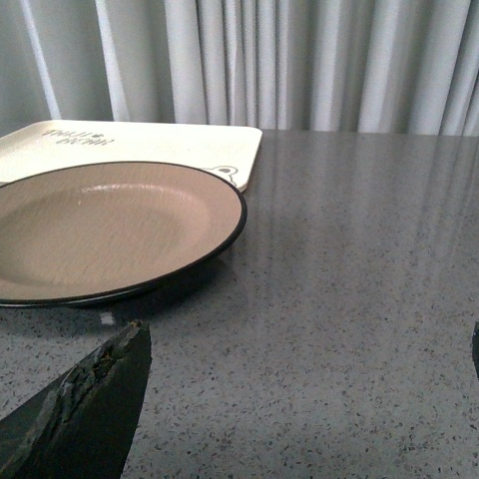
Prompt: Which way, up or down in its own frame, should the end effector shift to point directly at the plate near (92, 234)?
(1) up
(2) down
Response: (2) down

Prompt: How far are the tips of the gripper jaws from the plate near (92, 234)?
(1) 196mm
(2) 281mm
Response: (2) 281mm

